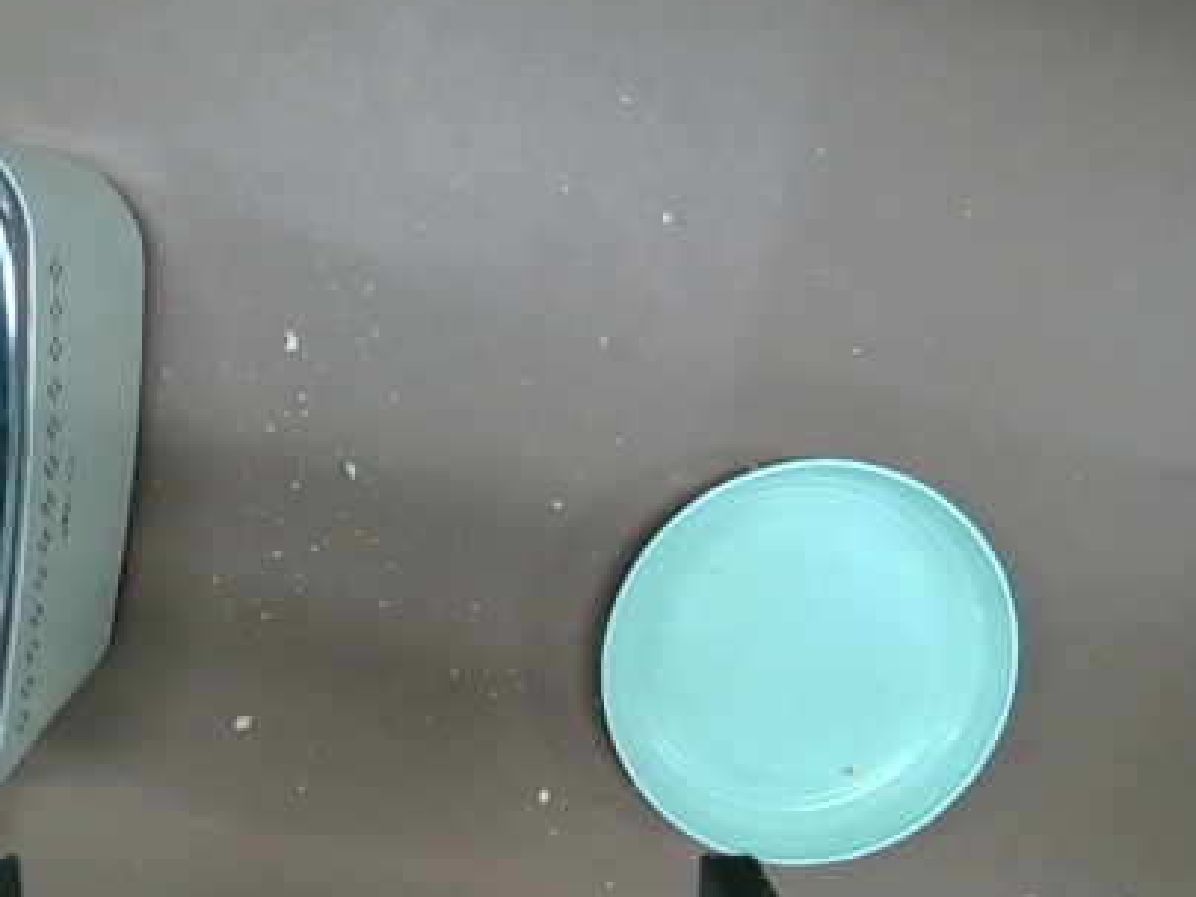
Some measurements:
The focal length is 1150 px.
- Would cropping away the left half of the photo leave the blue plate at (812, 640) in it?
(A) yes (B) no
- A
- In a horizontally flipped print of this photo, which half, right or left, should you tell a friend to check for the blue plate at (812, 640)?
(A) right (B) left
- B
